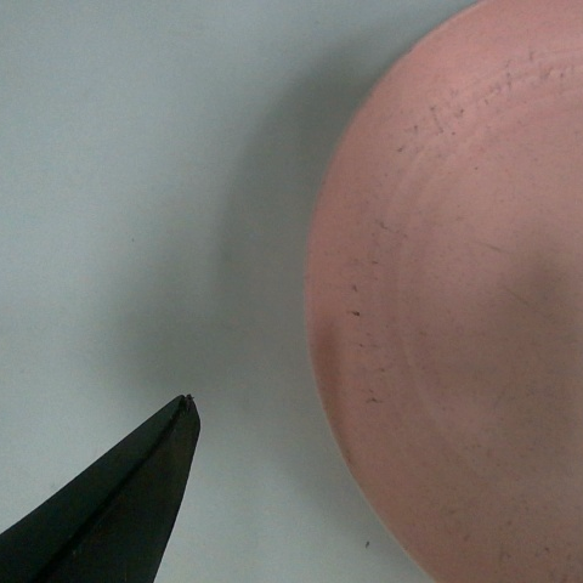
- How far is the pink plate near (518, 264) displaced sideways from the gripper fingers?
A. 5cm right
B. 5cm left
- A
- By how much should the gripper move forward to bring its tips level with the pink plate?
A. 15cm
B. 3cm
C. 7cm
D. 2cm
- C
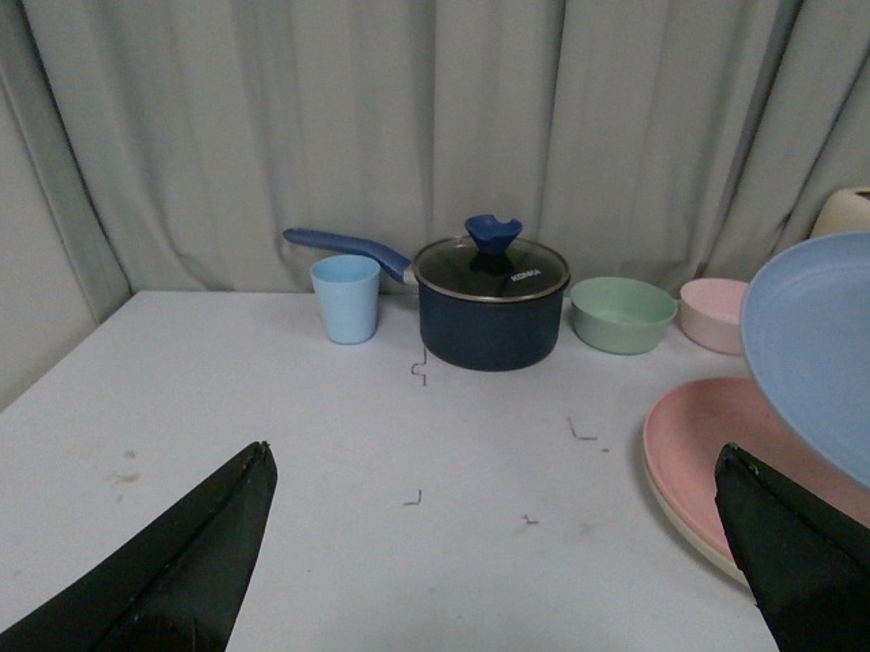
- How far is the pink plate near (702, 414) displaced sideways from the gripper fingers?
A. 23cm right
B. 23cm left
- A
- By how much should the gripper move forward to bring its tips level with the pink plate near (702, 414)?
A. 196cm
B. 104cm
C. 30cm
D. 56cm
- C
